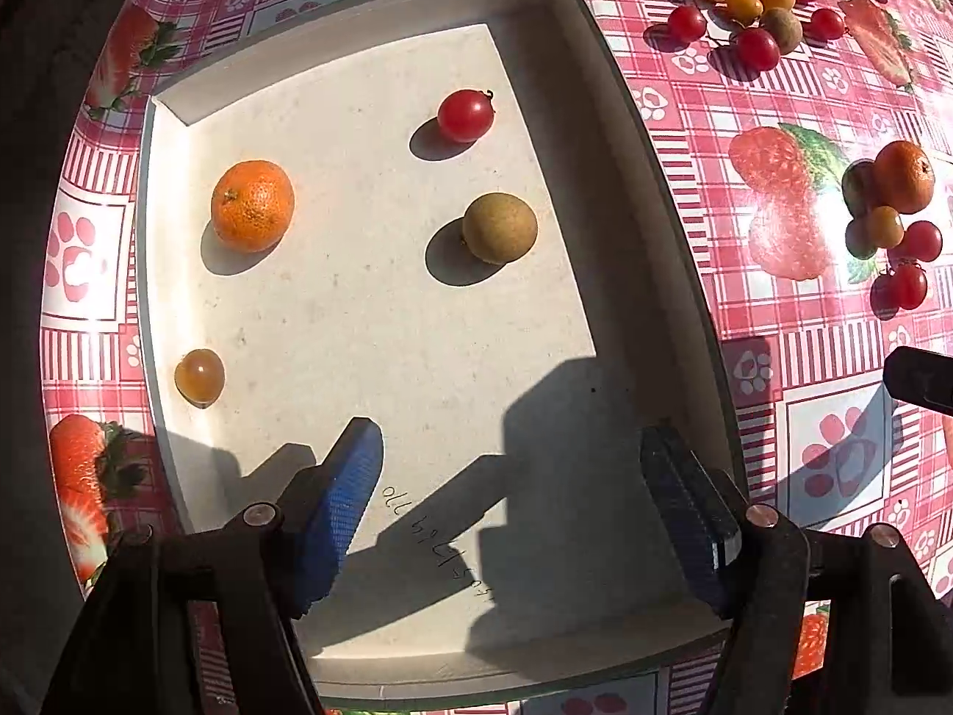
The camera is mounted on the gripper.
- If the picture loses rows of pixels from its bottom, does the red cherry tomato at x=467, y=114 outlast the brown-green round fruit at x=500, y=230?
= yes
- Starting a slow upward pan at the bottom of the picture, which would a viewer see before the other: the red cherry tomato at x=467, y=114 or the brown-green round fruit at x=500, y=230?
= the brown-green round fruit
